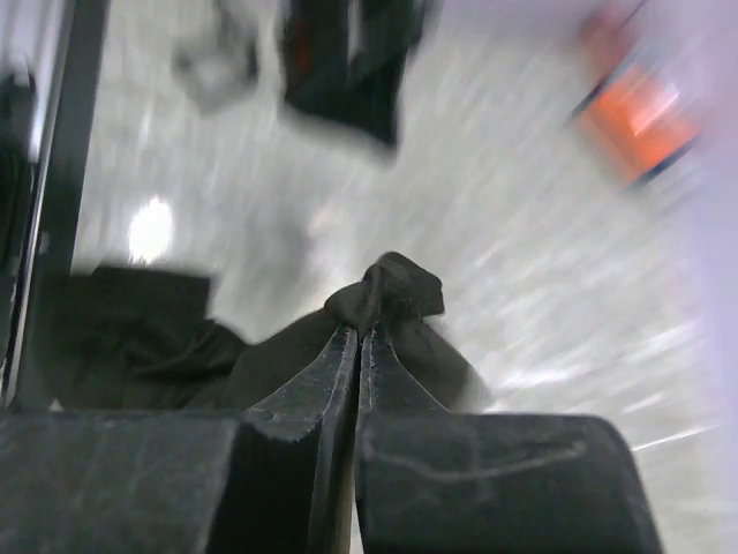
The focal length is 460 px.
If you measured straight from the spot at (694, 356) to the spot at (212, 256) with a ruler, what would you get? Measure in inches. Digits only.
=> 23.4
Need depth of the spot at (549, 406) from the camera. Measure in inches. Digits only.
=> 20.4
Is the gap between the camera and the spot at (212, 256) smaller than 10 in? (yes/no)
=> no
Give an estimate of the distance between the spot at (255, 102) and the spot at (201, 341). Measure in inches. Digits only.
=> 11.1
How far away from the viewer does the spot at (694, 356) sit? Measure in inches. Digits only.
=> 22.5
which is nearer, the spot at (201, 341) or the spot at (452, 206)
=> spot at (201, 341)
